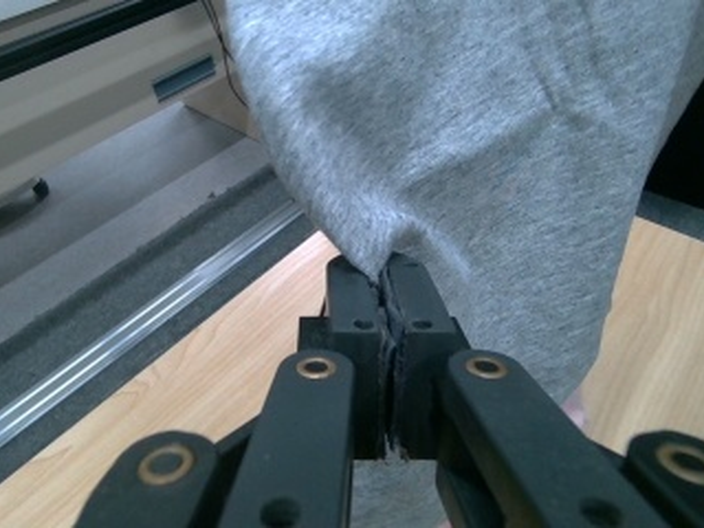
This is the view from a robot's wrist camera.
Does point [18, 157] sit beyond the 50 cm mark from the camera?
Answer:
Yes.
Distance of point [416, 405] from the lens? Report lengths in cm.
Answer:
Roughly 8.0 cm.
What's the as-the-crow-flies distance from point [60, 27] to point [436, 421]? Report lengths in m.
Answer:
Roughly 0.973 m.
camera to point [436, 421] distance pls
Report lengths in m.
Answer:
Roughly 0.080 m.
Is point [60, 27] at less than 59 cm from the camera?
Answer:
No.
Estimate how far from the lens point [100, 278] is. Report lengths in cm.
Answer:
Roughly 133.6 cm.
